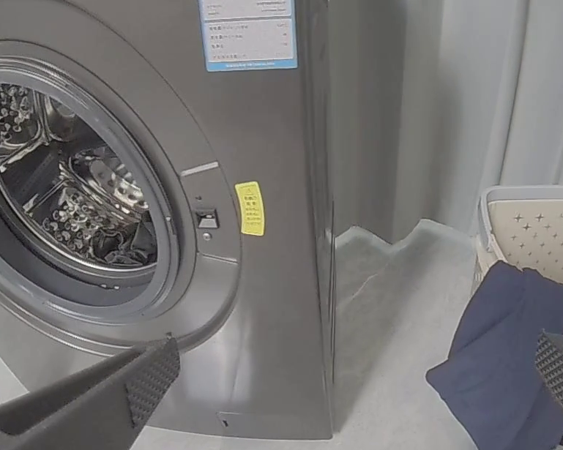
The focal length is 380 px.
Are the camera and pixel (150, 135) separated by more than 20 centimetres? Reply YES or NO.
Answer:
YES
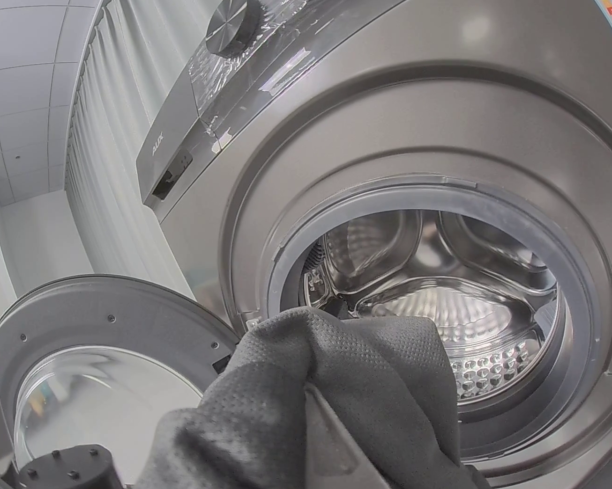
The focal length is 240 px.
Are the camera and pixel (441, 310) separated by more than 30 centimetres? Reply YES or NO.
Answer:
YES
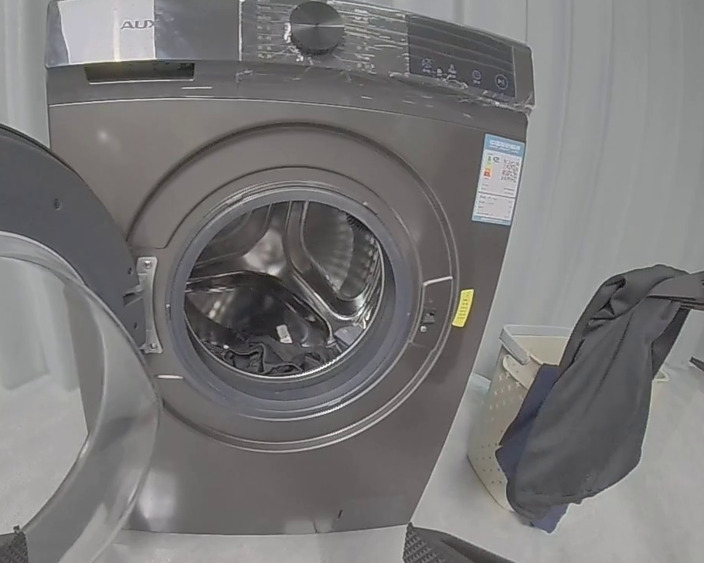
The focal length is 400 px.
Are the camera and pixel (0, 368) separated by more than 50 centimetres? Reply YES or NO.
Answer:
NO
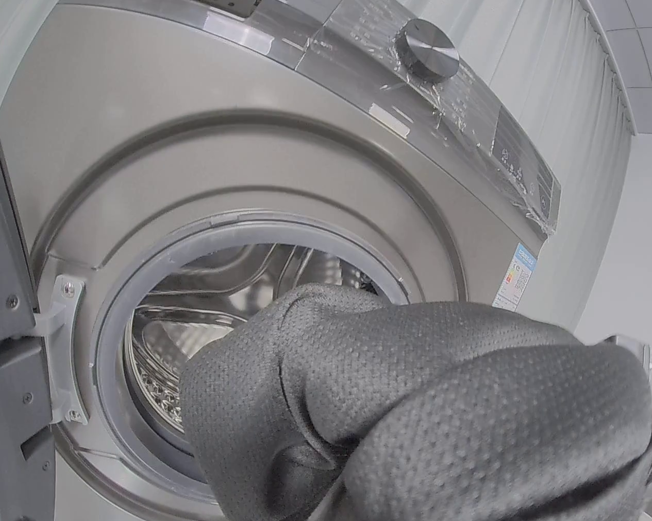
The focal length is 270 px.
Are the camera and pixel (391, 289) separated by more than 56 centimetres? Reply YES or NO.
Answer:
NO
